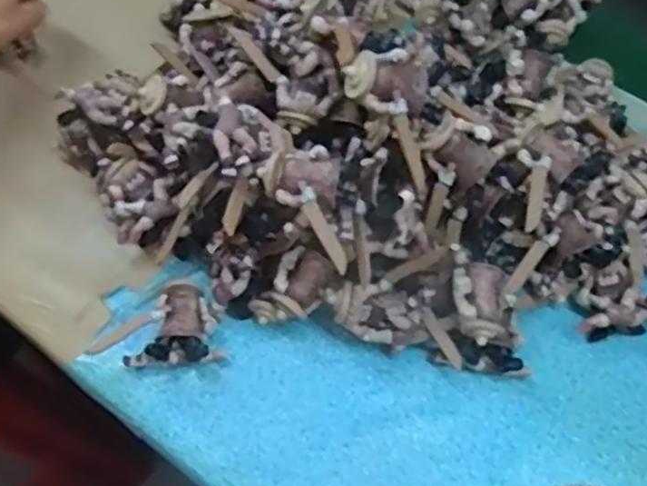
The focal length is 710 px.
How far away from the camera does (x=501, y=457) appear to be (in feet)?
1.446

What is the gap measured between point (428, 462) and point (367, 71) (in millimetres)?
243

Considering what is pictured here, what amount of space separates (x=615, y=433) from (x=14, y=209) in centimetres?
45.3

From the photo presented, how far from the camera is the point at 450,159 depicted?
0.429m

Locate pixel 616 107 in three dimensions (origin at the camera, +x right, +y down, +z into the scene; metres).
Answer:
(0.223, -0.103, 0.528)

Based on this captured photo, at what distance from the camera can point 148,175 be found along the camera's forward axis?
1.616 feet

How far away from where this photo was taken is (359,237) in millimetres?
417

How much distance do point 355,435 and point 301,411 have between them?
38mm

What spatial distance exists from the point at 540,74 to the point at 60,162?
371mm

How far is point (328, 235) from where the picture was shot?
1.316 feet

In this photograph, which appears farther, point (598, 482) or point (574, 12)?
point (574, 12)

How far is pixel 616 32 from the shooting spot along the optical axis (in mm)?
937

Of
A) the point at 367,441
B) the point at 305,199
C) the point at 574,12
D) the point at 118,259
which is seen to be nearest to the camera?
the point at 305,199

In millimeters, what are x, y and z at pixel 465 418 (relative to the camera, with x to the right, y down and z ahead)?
(92, 113, 455)

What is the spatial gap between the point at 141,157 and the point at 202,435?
19.3 cm

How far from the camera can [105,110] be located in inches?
19.19

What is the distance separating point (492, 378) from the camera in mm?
466

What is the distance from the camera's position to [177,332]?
46.2 cm

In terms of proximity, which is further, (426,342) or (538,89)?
(538,89)

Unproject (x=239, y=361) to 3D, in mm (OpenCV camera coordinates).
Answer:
(-56, 79, 477)

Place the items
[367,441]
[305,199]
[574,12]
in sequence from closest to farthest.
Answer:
[305,199] → [367,441] → [574,12]

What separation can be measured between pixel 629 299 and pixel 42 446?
77.0 cm

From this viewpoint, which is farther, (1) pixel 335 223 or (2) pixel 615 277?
(2) pixel 615 277
